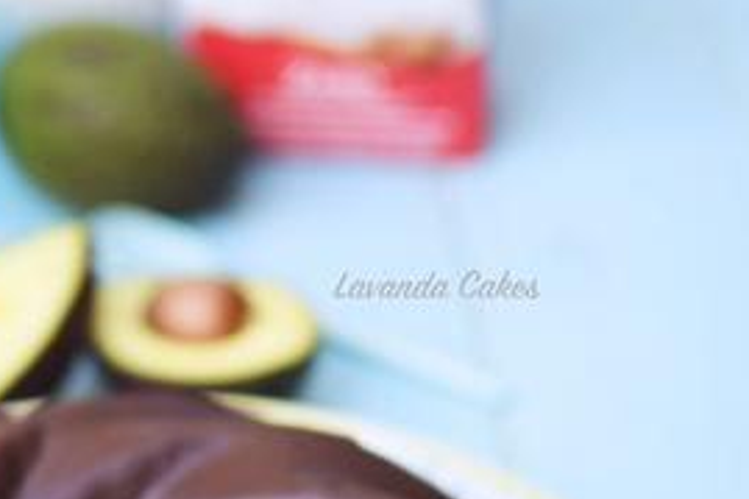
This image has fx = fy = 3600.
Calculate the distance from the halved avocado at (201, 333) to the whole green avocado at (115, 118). 12.6 cm
